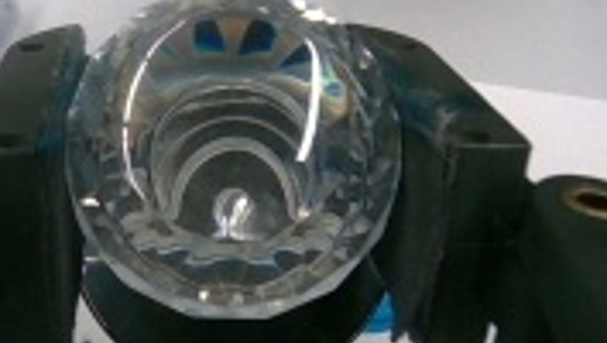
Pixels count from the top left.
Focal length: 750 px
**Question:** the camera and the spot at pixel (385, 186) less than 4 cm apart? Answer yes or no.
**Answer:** No

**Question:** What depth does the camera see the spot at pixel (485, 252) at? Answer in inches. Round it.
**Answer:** 3 in

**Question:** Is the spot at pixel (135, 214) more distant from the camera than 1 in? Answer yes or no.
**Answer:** Yes

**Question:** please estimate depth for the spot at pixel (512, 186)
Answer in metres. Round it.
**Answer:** 0.08 m

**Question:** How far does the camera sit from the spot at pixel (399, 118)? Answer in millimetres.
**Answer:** 88 mm

